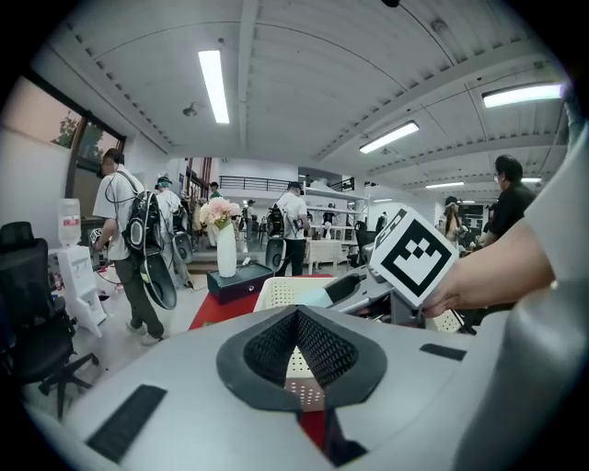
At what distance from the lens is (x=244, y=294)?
47.1 centimetres

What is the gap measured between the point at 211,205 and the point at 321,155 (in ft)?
11.34

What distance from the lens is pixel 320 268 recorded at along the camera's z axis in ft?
10.29

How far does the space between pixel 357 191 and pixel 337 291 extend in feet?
13.78

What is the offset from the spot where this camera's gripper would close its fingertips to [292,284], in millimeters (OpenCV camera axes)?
(-13, 66, 229)

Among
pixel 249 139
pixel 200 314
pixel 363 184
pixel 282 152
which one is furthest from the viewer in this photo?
pixel 363 184

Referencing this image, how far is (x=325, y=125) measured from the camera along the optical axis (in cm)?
206.9

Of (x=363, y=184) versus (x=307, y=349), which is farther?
(x=363, y=184)

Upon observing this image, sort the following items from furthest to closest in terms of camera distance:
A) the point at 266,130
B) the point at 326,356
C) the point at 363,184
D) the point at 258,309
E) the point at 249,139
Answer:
1. the point at 363,184
2. the point at 249,139
3. the point at 266,130
4. the point at 258,309
5. the point at 326,356

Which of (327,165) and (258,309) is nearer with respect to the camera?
(258,309)

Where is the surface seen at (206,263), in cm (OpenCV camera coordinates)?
(-191.6, 57.1, 272.6)

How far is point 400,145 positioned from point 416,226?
11.648ft

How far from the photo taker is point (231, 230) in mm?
486

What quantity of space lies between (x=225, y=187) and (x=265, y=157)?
9.874 ft

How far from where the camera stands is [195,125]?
187.9cm

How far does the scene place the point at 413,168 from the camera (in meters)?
2.89

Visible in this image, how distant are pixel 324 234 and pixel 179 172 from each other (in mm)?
4136

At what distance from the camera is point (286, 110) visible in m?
1.76

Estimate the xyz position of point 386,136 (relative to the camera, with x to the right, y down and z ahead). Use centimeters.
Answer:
(140.5, -153.6, 160.6)

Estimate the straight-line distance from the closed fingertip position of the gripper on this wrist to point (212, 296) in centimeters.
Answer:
49.6

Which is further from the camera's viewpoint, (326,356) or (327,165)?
(327,165)

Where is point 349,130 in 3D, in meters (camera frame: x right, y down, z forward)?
(1.015, -1.992, 2.102)

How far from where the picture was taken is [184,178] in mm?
3309

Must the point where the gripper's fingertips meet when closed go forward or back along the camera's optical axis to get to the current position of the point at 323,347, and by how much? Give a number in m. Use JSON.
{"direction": "back", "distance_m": 0.042}

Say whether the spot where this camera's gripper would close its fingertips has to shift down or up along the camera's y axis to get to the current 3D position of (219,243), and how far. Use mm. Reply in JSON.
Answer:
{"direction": "up", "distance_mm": 32}

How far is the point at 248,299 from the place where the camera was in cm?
46.3

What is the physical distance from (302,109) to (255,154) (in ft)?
5.39
